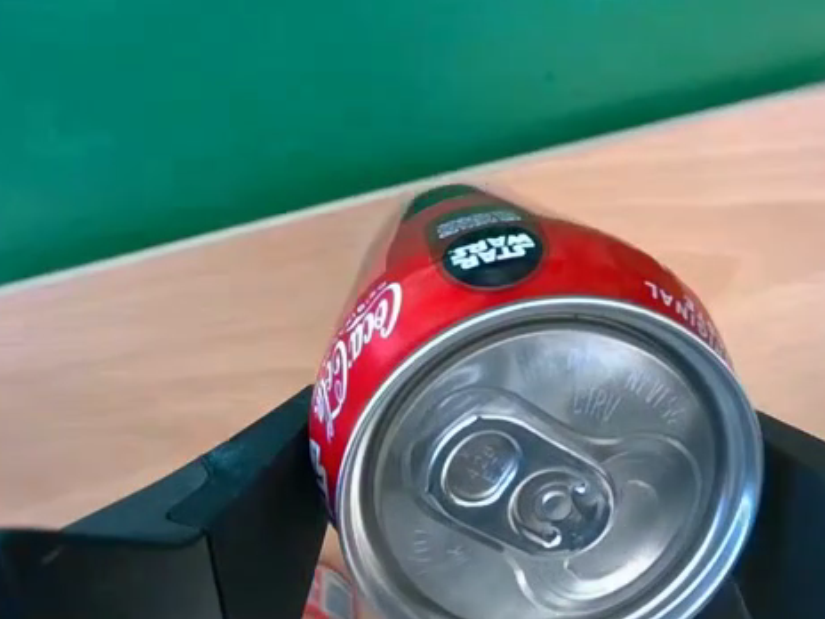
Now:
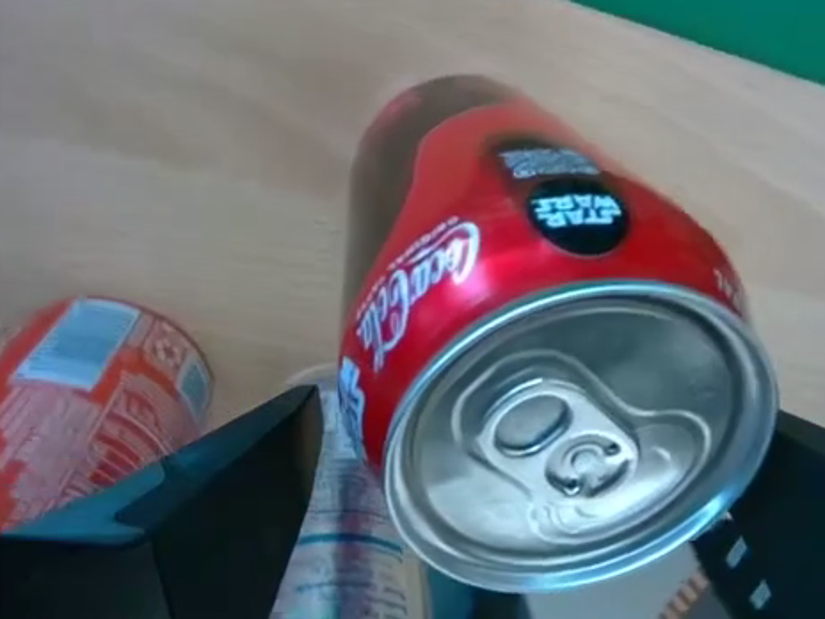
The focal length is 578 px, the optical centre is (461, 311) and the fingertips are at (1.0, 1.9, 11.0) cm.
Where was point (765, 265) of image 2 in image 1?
[767, 268]
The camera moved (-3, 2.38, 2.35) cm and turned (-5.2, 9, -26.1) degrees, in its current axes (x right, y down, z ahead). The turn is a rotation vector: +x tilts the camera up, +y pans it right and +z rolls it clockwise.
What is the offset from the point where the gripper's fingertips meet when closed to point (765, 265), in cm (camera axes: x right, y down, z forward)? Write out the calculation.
In image 1: (767, 268)
Lens distortion: small
Without the rotation = (767, 268) rotated by (5.2, -9, 26.1) degrees = (662, 332)
Shift in x = 662 − 765 = -103 px
Pixels from centre = 662 − 461 = 201 px
Depth = (focal length × move right − pixels from centre × move ahead) ÷ shift = (578 × (-3) − 201 × 2.35) ÷ (-103) = (-1734 − 472.35) ÷ (-103) = -2206.35 ÷ (-103) = 21.4 cm
Right of the camera = (x − centre x) × depth ÷ focal length = (765 − 461) × 21.4 ÷ 578 = 11.3 cm
Down from the camera = (y − centre y) × depth ÷ focal length = (265 − 311) × 21.4 ÷ 578 = -1.7 cm
Offset = (right, down, depth) − fingertips = (11.3, -1.7, 21.4) − (1.0, 1.9, 11.0) = (10.3, -3.6, 10.4) cm
Between the fingers? no
